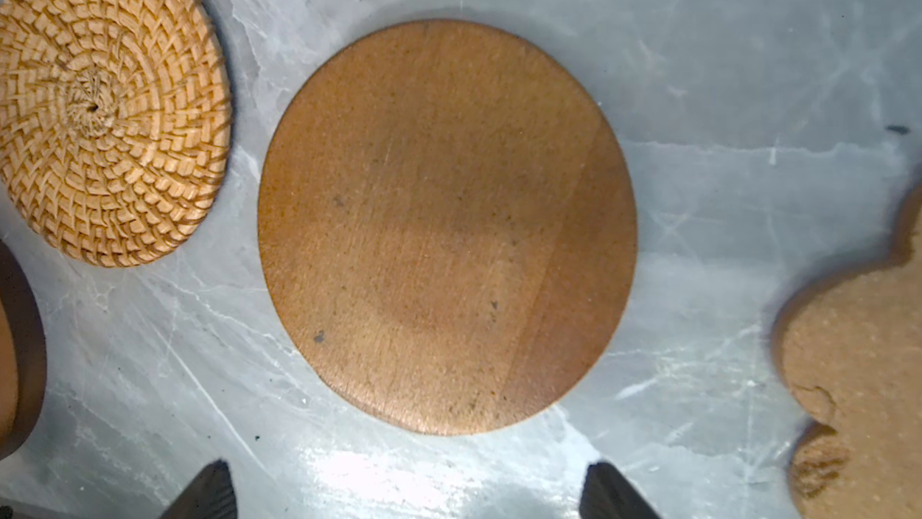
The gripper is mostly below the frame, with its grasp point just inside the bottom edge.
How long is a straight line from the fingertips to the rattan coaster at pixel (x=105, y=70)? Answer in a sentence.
It's 16.4 cm.

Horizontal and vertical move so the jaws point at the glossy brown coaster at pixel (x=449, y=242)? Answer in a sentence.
0.8 cm to the right and 1.8 cm up should do it.

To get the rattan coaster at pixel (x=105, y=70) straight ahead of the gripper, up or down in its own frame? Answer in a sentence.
To aim directly at the rattan coaster at pixel (x=105, y=70), the end effector must shift, in its own frame, up.

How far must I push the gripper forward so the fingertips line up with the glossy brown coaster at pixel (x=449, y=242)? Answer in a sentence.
It's 5.8 cm.

